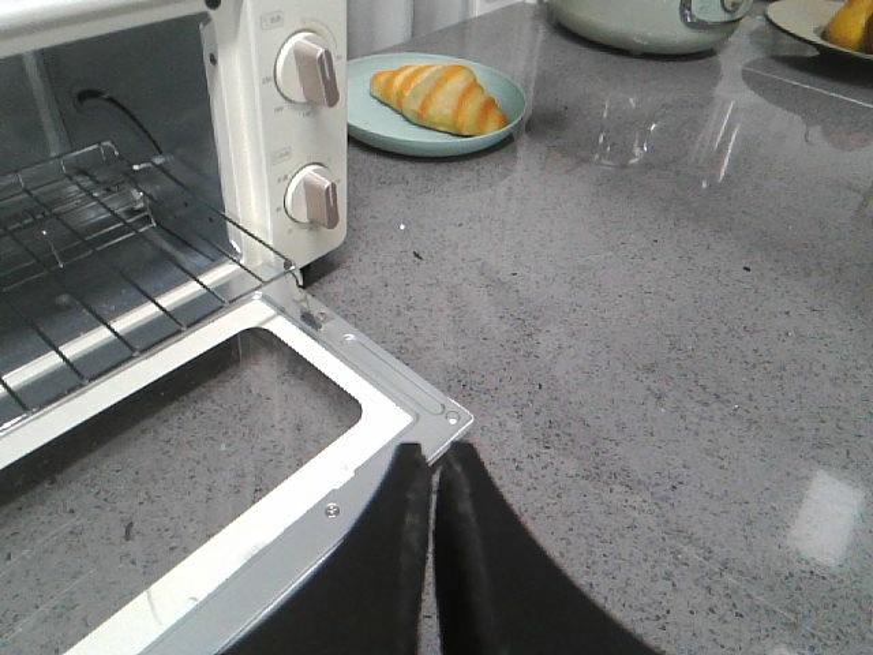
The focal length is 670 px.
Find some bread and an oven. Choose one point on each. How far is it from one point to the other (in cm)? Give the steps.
Bread: pixel (441, 96), depth ~ 62.0 cm
Oven: pixel (201, 423), depth ~ 35.8 cm
Gap in the image plane ~ 28.4 cm
Depth gap = 62.0 - 35.8 = 26.2 cm
Straight-line distance = sqrt(gap in the image plane**2 + depth gap**2) = sqrt(28.4**2 + 26.2**2) = 38.6 cm
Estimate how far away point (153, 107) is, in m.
0.382
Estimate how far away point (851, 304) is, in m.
0.478
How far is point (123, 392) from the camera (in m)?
0.326
